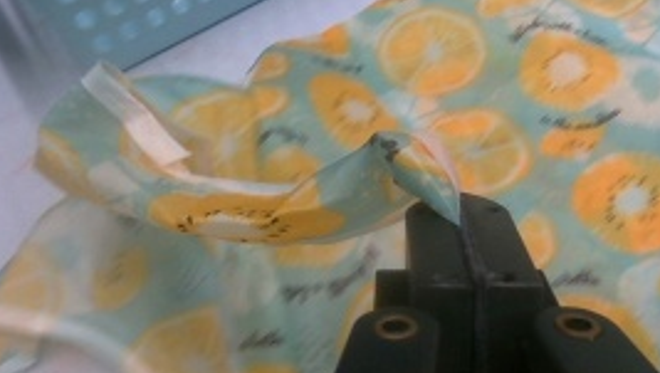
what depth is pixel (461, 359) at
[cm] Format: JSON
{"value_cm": 7.7}
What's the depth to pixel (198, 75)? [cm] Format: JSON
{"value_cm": 29.8}
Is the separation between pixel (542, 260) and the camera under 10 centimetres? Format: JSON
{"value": false}
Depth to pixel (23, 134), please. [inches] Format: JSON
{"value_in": 11.8}
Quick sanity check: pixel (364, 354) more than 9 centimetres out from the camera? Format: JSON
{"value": false}
